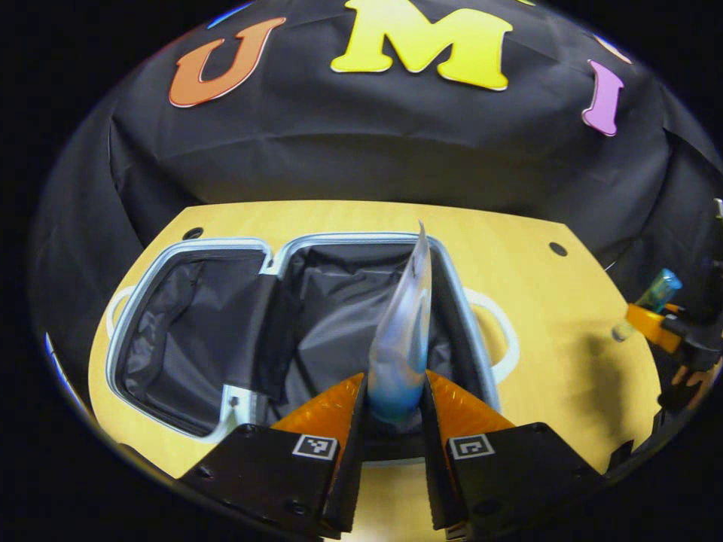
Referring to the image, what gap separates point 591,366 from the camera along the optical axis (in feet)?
0.695

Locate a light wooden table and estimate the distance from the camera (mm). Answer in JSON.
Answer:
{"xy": [566, 301], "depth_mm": 312}

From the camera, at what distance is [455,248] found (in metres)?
0.411

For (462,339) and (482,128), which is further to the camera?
(482,128)

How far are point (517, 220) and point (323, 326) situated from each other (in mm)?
537

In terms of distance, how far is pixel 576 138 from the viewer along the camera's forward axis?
305mm

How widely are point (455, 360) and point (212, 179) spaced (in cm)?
64.3

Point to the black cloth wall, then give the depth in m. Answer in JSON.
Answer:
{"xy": [385, 144], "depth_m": 0.411}

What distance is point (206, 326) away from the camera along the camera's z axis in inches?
9.49

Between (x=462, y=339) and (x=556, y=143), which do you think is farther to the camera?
(x=556, y=143)

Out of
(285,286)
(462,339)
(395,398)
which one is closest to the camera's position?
(395,398)

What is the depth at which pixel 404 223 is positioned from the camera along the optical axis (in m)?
0.467

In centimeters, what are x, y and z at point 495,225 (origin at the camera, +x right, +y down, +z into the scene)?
(29.8, -12.0, 47.6)

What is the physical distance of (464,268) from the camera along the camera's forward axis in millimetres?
373

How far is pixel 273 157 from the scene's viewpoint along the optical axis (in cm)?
43.9

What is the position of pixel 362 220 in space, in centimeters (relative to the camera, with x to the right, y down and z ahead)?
(0.0, -11.4, 47.0)

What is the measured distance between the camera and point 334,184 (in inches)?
19.31

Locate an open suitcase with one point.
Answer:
[144,301]

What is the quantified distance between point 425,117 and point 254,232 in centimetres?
40.9

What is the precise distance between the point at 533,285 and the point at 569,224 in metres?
0.416
